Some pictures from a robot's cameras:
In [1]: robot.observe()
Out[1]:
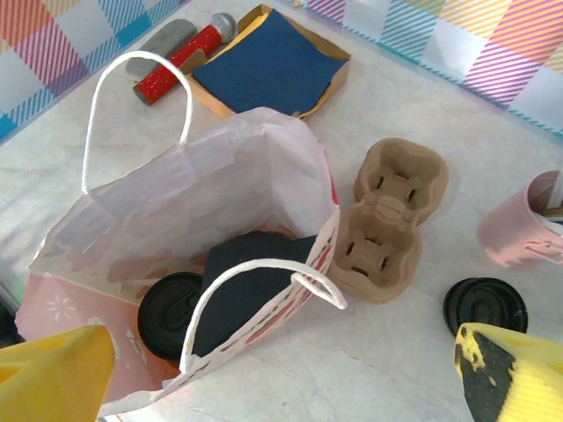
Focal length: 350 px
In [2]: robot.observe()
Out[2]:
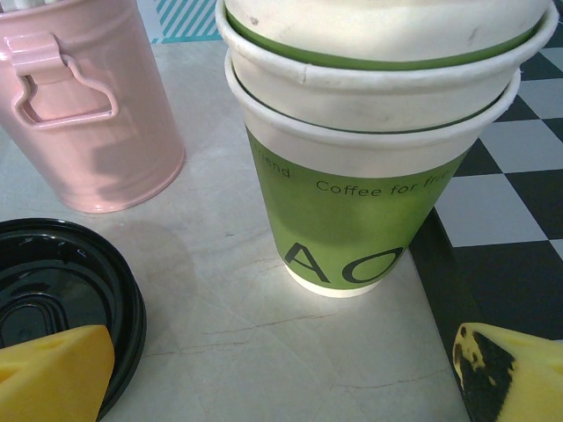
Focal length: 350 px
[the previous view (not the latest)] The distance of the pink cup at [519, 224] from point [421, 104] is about 27.8 cm.
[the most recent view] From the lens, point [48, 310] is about 14.6 cm away.
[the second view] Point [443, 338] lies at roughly 15.5 cm from the camera.
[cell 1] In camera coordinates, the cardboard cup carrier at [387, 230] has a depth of 43.0 cm.
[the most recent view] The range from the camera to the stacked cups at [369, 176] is 9.4 cm.
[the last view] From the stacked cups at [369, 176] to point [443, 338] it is 10.3 cm.
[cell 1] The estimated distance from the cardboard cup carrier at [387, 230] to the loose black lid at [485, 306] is 15.6 cm.
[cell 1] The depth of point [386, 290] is 38.7 cm.
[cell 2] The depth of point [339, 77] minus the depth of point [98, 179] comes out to -12.7 cm.
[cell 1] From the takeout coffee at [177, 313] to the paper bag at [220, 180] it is 14.3 cm.
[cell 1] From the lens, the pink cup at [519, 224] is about 40.9 cm away.
